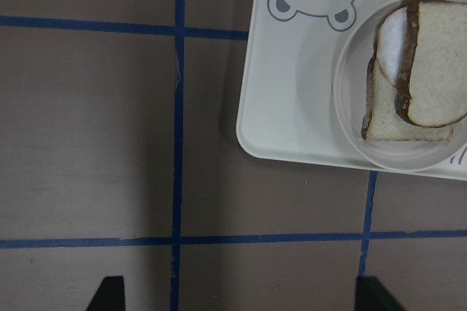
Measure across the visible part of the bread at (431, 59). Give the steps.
Physical size ≈ 13.4 cm
Edges: (431, 1), (431, 126)
Size in the image = 126 - 1 = 125 px
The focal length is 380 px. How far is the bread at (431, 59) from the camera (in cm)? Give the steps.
Distance from the camera = focal length × physical size / size in the image = 380 × 13.4 / 125 = 40.7 cm
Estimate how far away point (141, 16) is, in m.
0.396
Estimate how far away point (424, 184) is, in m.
0.483
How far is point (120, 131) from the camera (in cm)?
41.3
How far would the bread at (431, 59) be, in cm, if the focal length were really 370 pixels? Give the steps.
Distance from the camera = focal length × physical size / size in the image = 370 × 13.4 / 125 = 39.7 cm
